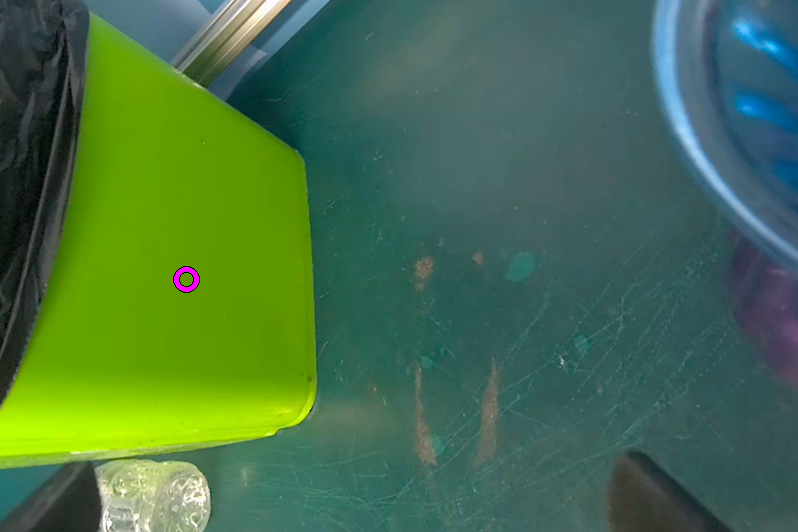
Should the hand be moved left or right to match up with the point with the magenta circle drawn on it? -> left
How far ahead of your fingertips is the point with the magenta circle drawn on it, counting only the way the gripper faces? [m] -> 0.199
